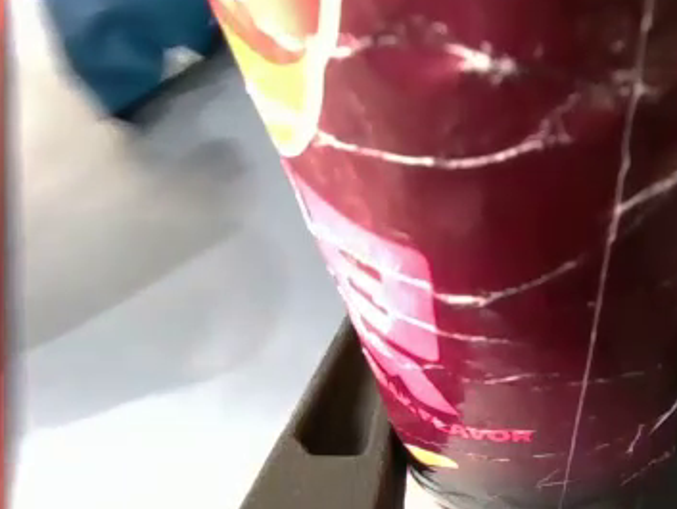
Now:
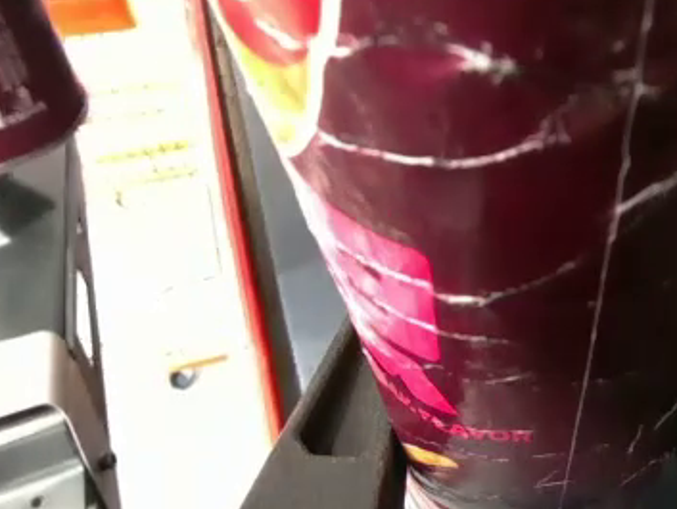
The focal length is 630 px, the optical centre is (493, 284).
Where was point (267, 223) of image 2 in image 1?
[22, 290]
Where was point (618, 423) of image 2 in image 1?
on the gripper
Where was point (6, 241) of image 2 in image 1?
out of view
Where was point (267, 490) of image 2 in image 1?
on the gripper
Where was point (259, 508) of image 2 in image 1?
on the gripper
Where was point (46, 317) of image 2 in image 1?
out of view
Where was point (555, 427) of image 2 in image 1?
on the gripper
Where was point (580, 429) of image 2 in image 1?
on the gripper
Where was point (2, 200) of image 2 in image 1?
out of view
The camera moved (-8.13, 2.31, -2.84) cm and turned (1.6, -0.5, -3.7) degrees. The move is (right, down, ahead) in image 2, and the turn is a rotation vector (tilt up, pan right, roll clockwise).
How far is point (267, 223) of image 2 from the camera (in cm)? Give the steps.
Same point in image 1: (22, 290)
Lens distortion: small
Corrected for the turn = (22, 290) rotated by (-1.6, 0.5, 3.7) degrees = (31, 277)
Parallax in x = 31 - 267 = -236 px
Pixels from centre = 31 - 493 = -462 px
Depth = (focal length · move right - pixels from centre · move ahead) / parallax = (630 · (-8.13) - (-462) · (-2.84)) / (-236) = (-5121.9 - 1312.08) / (-236) = -6433.98 / (-236) = 27.3 cm
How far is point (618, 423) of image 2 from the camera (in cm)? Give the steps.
Same point in image 1: it moves with the camera, so can't triangulate
Estimated depth ≈ 7.5 cm
